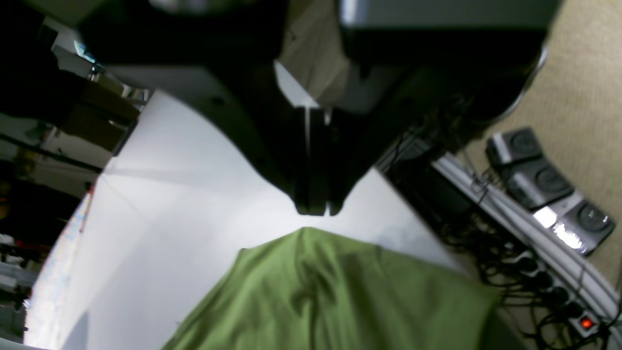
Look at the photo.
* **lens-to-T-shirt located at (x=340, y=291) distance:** 6.6 inches.
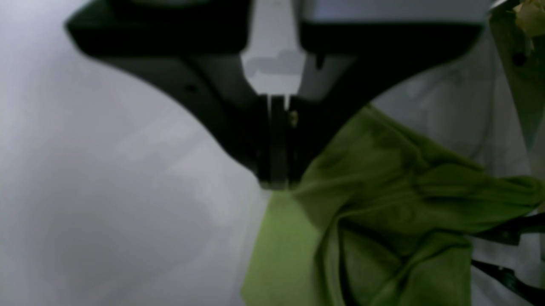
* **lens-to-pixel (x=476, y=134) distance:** 10.2 inches.
